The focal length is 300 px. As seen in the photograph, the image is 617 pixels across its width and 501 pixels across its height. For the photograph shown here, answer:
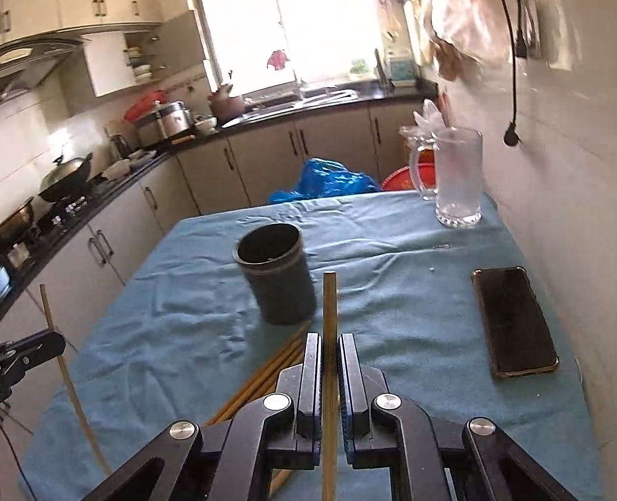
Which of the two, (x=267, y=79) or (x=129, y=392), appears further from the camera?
(x=267, y=79)

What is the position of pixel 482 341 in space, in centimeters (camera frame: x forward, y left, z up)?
(27.7, -18.7, -9.7)

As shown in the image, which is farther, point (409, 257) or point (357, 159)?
point (357, 159)

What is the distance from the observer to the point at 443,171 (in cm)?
42.6

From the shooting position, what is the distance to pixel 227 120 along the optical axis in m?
1.717

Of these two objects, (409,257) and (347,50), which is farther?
(347,50)

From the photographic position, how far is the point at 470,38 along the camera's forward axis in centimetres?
45.2

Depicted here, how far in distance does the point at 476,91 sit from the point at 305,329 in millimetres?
832

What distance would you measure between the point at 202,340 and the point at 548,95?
68.7 centimetres

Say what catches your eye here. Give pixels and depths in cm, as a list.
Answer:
- holder (276, 281): 32.5 cm

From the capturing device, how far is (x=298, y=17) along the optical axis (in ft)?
5.103

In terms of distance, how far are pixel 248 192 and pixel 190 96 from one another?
3.142ft

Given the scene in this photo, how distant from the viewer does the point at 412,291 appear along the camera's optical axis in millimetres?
364

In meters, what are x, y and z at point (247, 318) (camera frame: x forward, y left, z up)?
(0.389, 0.082, -0.090)

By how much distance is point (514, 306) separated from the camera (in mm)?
289

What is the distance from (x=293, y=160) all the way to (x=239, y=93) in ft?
2.584

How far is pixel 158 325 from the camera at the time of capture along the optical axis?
16.33 inches

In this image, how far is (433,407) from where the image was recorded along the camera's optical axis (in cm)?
23.5
